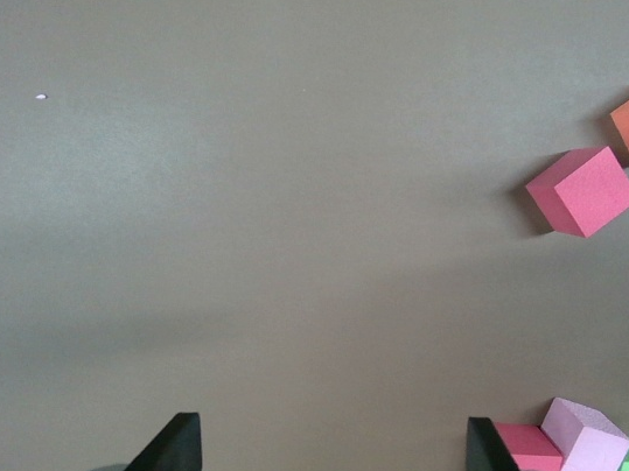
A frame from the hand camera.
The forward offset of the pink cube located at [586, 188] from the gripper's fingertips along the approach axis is 25 cm.
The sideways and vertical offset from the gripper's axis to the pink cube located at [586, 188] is 21 cm to the right and 11 cm up.
